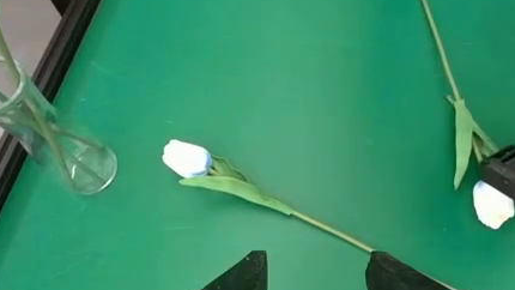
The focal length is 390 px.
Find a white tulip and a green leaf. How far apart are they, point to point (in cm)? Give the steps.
White tulip: pixel (186, 156), depth ~ 38.4 cm
Green leaf: pixel (225, 185), depth ~ 37.4 cm
Gap across the image ~ 5.0 cm
Depth gap = 38.4 - 37.4 = 1.0 cm
Distance = sqrt(gap across the image**2 + depth gap**2) = sqrt(5.0**2 + 1.0**2) = 5.1 cm
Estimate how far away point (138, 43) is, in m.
0.473
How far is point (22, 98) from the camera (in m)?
0.278
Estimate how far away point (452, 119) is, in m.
0.428
